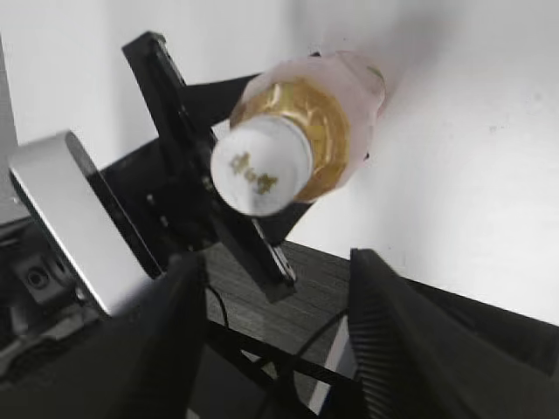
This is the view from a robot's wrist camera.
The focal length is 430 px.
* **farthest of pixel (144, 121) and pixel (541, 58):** pixel (144, 121)
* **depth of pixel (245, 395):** 19.0 in
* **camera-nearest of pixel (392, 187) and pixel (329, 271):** pixel (392, 187)
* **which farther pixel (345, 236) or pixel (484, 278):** pixel (345, 236)
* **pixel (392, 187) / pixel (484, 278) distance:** 3.7 in
